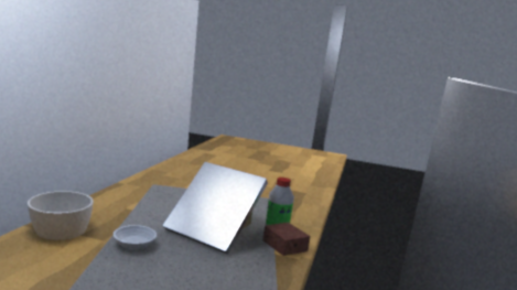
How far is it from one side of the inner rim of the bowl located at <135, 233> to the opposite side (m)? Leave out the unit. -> 0.07
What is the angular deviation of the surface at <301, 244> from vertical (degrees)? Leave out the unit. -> 0
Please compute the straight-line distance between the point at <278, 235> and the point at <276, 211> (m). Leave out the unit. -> 0.08
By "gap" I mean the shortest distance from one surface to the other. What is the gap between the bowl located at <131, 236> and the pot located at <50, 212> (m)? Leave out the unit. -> 0.06
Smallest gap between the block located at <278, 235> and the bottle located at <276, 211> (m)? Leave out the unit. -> 0.01
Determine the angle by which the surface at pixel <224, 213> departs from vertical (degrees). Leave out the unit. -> 49
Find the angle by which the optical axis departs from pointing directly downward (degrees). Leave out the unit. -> 78
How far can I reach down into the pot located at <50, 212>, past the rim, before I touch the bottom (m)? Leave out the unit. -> 0.05
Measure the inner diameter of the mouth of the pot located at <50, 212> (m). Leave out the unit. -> 0.11
